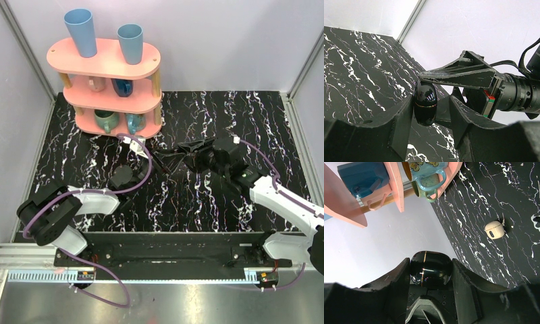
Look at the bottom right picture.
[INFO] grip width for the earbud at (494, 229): 4.5 cm
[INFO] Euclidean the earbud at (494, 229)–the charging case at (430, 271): 25.7 cm
